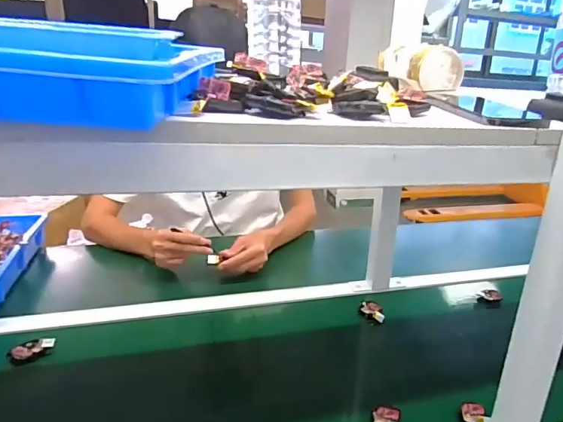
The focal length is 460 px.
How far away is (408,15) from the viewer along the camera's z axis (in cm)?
75.3

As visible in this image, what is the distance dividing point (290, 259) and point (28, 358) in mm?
550

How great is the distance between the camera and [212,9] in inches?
35.24

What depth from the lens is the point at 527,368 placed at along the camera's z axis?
482 mm

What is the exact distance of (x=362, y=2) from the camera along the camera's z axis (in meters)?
2.329

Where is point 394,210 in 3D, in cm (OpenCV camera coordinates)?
(22.0, -0.1, 85.7)

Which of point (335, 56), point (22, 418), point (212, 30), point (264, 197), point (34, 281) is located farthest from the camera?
point (335, 56)

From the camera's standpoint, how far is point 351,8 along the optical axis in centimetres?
245.5

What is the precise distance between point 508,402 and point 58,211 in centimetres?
222.9

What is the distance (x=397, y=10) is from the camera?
763 millimetres

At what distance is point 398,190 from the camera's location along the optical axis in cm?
84.1

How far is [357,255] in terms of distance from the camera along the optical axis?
118.9 centimetres

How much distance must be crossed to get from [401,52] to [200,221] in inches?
27.07

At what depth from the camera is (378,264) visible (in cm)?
89.7

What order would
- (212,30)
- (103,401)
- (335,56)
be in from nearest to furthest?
(103,401) < (212,30) < (335,56)

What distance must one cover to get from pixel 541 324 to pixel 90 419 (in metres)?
0.655

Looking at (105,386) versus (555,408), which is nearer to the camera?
(105,386)

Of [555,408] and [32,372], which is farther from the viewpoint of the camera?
[555,408]

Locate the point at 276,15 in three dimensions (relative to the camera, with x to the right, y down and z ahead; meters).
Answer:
(-0.001, -0.253, 0.607)

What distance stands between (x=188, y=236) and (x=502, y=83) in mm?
1599

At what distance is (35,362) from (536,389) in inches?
27.29

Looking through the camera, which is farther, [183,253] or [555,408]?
[555,408]

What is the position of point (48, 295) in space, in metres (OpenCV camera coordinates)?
(-0.459, 0.171, 1.015)
